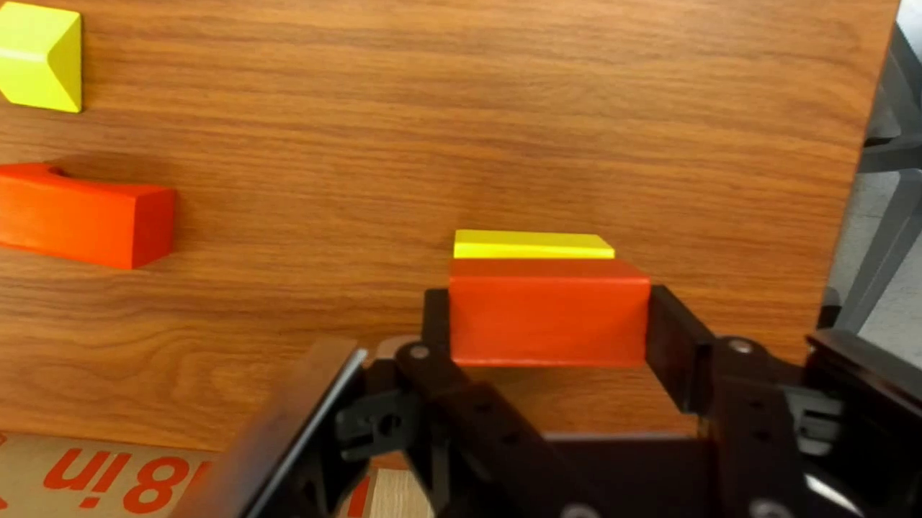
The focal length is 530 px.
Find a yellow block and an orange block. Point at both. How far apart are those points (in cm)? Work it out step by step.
Yellow block: pixel (533, 245), depth ≈ 20.0 cm
Orange block: pixel (549, 313), depth ≈ 16.0 cm
Difference in the image plane ≈ 2.2 cm
Depth difference = 20.0 − 16.0 = 4.0 cm
Straight-line distance = √(difference in the image plane² + depth difference²) = √(2.2² + 4.0²) = 4.6 cm
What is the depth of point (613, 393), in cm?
24.6
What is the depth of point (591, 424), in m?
0.251
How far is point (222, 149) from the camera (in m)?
0.224
